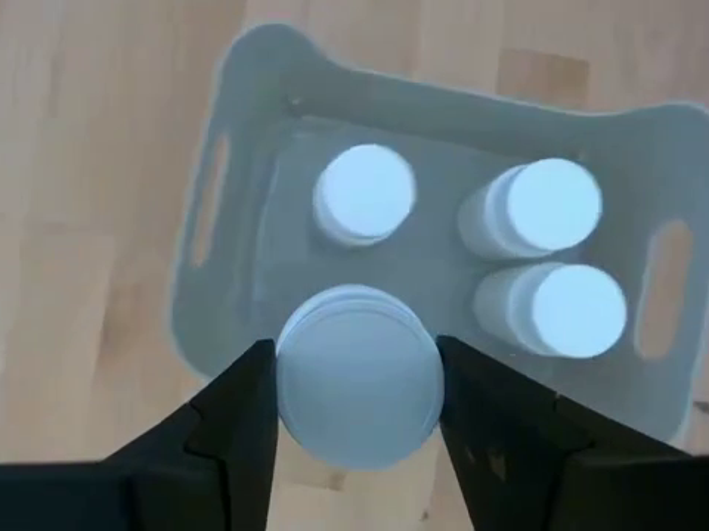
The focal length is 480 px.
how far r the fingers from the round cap approximately 0.2 inches
